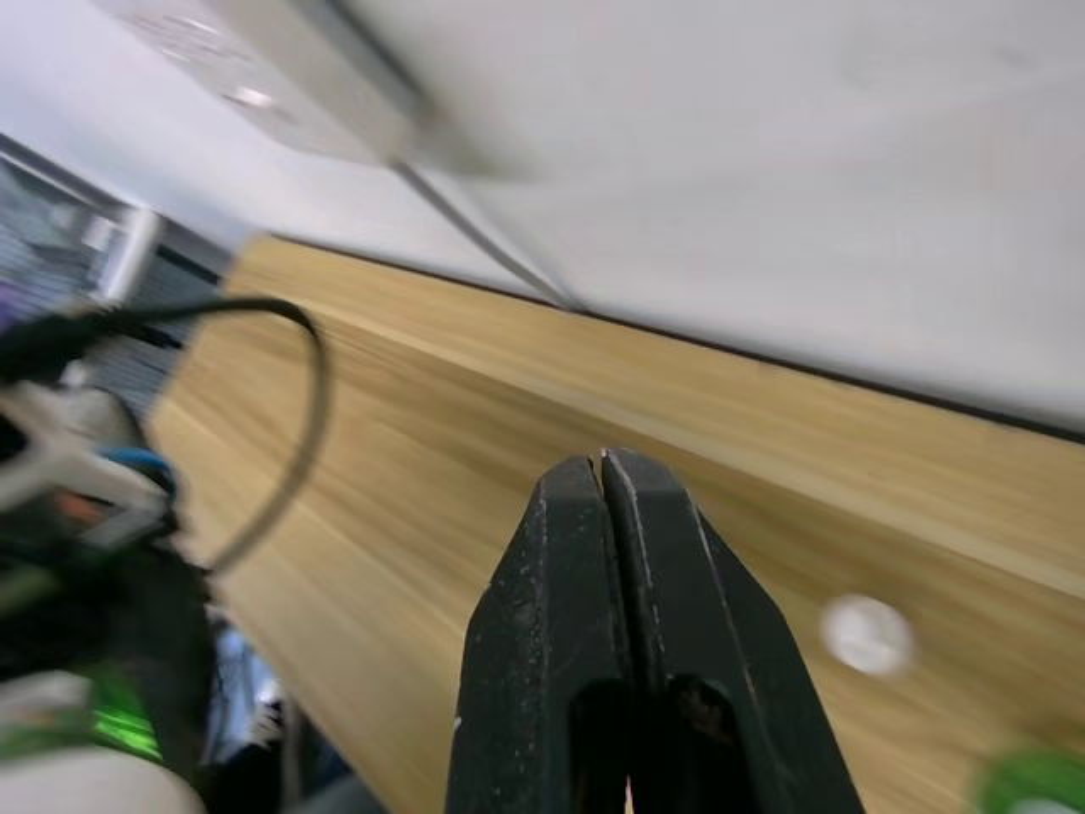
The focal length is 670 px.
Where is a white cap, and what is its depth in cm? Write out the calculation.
Location: (867, 633)
Edge pixels: (852, 666), (884, 604)
Span in the image = sqrt((884 - 852)**2 + (666 - 604)**2) = 70 px
Physical span ~ 2.6 cm
Distance from the camera = focal length * physical span / span in the image = 670 * 2.6 / 70 = 24.9 cm
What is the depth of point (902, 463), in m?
0.264
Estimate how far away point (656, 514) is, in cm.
7.6
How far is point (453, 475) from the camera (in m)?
0.395
